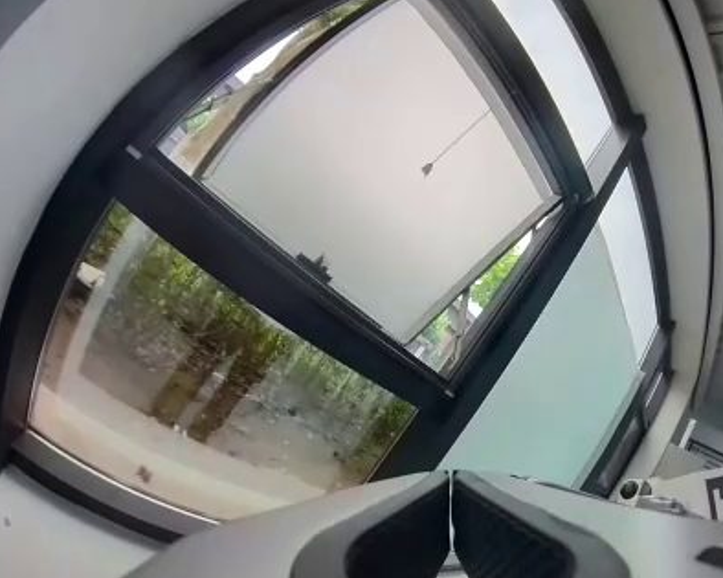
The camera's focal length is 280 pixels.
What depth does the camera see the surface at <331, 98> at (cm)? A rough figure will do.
70 cm
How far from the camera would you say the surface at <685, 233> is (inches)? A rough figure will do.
36 in
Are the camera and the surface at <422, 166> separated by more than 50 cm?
Yes
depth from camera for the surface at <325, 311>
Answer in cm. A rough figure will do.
54 cm
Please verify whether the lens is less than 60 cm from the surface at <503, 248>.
No
